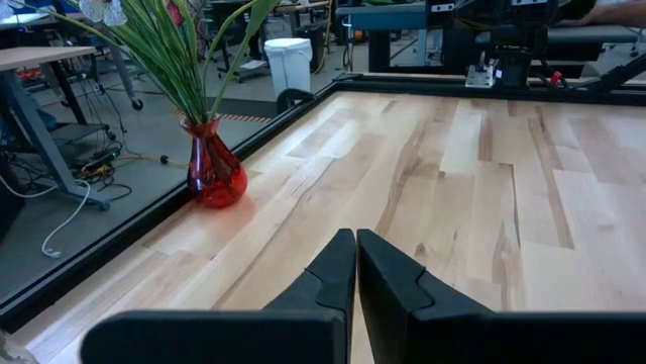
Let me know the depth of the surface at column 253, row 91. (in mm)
About 3981mm.
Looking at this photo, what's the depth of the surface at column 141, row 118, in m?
3.352m from the camera.
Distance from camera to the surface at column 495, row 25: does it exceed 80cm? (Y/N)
N
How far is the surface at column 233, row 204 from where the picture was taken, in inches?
Its depth is about 15.3in.
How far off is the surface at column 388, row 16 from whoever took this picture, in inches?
The depth is 38.6in.
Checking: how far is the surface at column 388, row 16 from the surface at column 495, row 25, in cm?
They're about 60.1cm apart.
